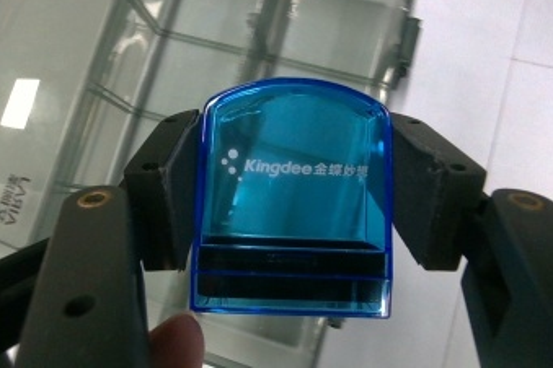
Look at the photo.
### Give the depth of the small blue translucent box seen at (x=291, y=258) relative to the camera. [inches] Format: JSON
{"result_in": 3.2}

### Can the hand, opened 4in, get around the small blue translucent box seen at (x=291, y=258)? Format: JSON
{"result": true}

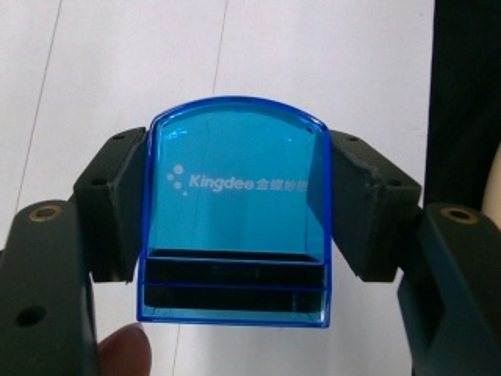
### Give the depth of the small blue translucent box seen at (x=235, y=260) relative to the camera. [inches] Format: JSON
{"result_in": 3.2}

